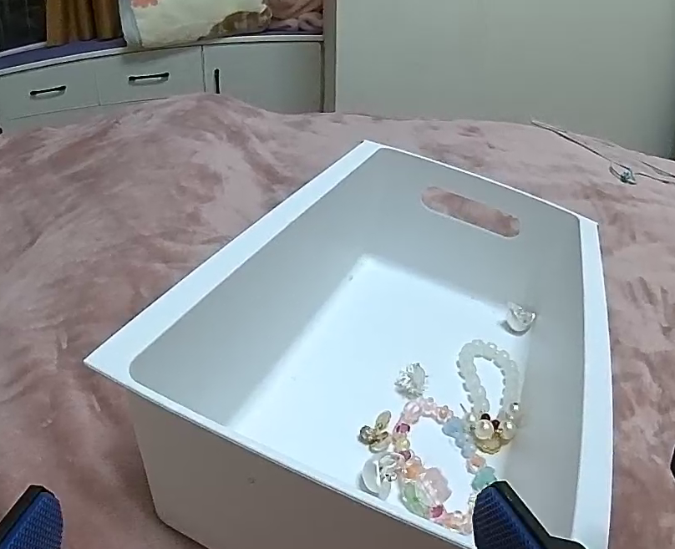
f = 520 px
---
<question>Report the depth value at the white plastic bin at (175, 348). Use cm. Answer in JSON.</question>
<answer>{"result_cm": 19.1}</answer>
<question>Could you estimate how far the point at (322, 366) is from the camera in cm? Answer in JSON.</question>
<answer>{"result_cm": 32.0}</answer>
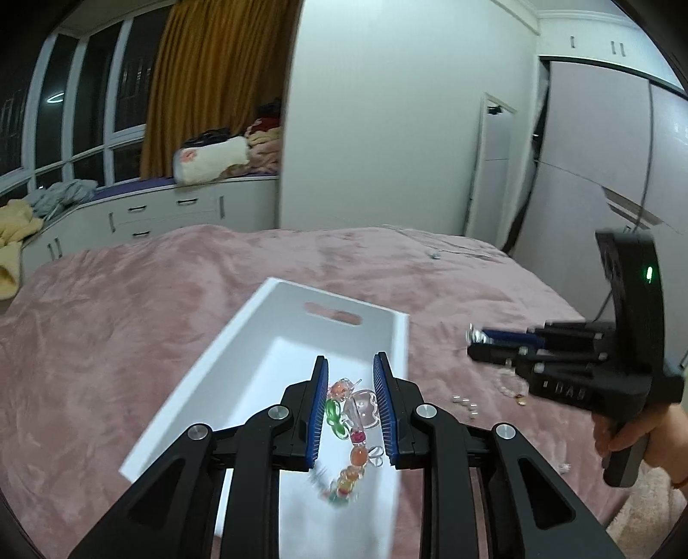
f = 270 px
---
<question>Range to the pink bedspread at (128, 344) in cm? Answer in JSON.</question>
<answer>{"result_cm": 27.1}</answer>
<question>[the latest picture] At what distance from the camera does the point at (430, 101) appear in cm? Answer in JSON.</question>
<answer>{"result_cm": 111.0}</answer>
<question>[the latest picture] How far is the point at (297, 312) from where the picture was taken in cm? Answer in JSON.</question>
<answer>{"result_cm": 36.0}</answer>
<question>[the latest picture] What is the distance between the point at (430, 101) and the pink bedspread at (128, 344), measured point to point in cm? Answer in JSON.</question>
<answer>{"result_cm": 161.3}</answer>
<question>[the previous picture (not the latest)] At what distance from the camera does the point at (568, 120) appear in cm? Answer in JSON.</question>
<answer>{"result_cm": 142.2}</answer>
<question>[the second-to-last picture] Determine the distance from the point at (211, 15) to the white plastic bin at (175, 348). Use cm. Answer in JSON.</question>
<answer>{"result_cm": 148.2}</answer>
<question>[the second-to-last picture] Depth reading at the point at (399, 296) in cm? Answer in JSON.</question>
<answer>{"result_cm": 39.8}</answer>
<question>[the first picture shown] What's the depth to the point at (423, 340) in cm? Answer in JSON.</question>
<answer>{"result_cm": 35.6}</answer>
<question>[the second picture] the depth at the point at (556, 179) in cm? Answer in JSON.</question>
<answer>{"result_cm": 129.8}</answer>
